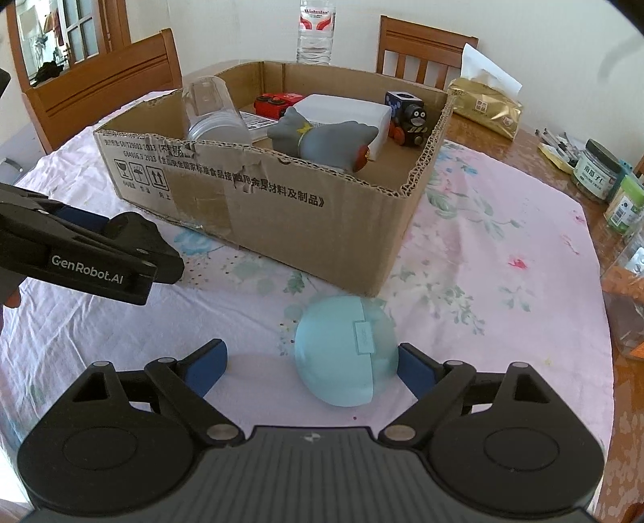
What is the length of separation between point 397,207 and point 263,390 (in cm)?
10.8

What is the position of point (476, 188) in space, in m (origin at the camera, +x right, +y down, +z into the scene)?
(0.166, -0.089, 0.261)

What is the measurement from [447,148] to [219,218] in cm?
28.5

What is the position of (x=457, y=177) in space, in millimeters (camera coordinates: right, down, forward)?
(149, -101, 270)

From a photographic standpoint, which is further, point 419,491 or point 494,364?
point 494,364

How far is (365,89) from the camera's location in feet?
0.972

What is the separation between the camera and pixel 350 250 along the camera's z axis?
0.149 m

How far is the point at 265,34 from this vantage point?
1073mm

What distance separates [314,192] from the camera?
0.132 meters

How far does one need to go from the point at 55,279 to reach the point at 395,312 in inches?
6.80

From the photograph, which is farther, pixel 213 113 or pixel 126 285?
pixel 213 113

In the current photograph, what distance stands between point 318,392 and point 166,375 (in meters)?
0.070

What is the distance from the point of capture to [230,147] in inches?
5.31

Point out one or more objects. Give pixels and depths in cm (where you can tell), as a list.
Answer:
- large water bottle (316, 31)
- wood-framed glazed door (76, 31)
- dining table (497, 149): 33.9 cm
- pink floral cloth (483, 250): 20.8 cm

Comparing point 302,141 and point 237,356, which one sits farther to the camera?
point 302,141

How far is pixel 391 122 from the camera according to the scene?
274mm

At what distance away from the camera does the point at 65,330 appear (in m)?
0.153

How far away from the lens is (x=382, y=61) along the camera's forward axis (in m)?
0.944
